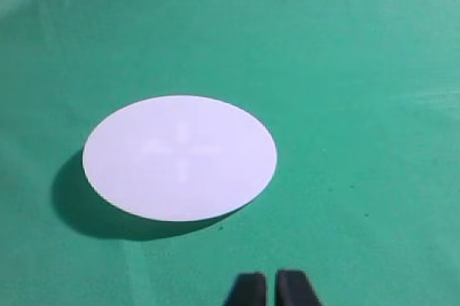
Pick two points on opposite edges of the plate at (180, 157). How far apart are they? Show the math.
Real span: about 11.8 cm
Edge pixels: (83, 158), (277, 158)
Span in pixels = 277 - 83 = 194 px
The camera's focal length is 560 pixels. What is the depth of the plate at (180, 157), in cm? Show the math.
Distance = focal length * real span / span in pixels = 560 * 11.8 / 194 = 34.1 cm
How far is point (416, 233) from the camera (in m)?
0.30
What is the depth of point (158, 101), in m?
0.39
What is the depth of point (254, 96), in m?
0.41
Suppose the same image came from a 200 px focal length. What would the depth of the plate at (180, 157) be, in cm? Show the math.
Distance = focal length * real span / span in pixels = 200 * 11.8 / 194 = 12.2 cm
